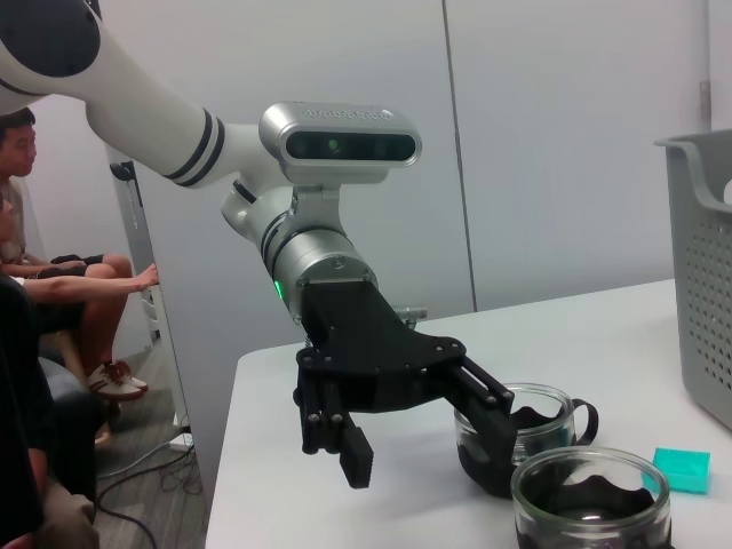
### What's the distance to point (251, 245) from the camera position?
89.7 centimetres

### distance camera point (685, 22)
82.6 centimetres

### Report the depth value at point (522, 225).
89.8 centimetres

### what depth is point (543, 229) at
89.9 centimetres

### What is the direct line distance between point (547, 255) and point (452, 334)?
21.4 centimetres

